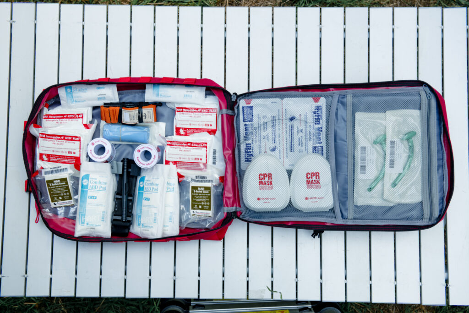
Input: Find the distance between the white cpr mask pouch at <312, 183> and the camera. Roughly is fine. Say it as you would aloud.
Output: eighty-six centimetres
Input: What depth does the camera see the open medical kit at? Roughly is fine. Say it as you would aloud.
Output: eighty-nine centimetres
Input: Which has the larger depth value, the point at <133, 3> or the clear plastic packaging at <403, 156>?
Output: the point at <133, 3>
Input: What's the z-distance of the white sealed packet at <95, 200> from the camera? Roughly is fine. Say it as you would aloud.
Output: eighty-seven centimetres
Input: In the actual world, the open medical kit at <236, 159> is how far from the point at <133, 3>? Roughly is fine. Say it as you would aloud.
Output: fifty centimetres
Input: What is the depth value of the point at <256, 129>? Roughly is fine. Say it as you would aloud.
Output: eighty-eight centimetres
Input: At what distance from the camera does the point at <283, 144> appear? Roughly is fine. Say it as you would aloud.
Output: eighty-eight centimetres
